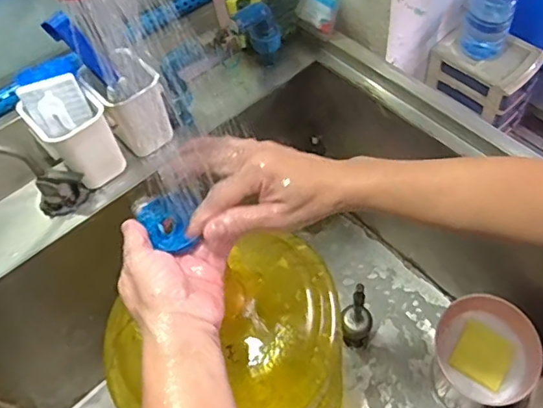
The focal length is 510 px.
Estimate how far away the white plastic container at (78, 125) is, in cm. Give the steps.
Edges: (27, 85), (119, 176)
Physical size ≈ 15.4 cm
Size in pixels = √((119 − 27)² + (176 − 85)²) = 129 px
Depth = focal length × physical size ÷ size in pixels = 510 × 15.4 ÷ 129 = 60.9 cm
